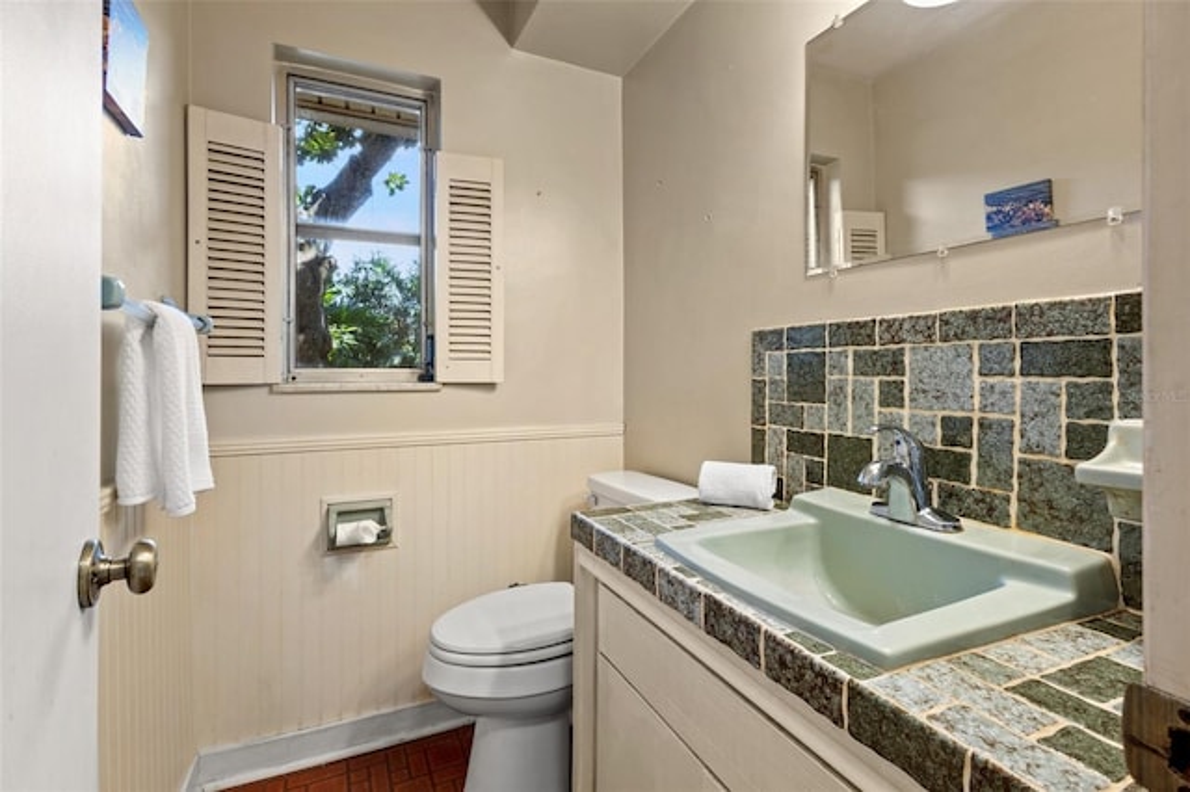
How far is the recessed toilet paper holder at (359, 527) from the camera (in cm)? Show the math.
Opposite edges: (325, 524), (393, 524)
Actual size ~ 20.5 cm
Size in pixels = 393 - 325 = 68 px
Focal length ~ 560 px
Distance = focal length * actual size / size in pixels = 560 * 20.5 / 68 = 168.8 cm
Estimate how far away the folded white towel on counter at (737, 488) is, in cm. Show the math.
Opposite edges: (698, 479), (776, 488)
Actual size ~ 17.9 cm
Size in pixels = sqrt((776 - 698)**2 + (488 - 479)**2) = 79 px
Distance = focal length * actual size / size in pixels = 560 * 17.9 / 79 = 126.9 cm
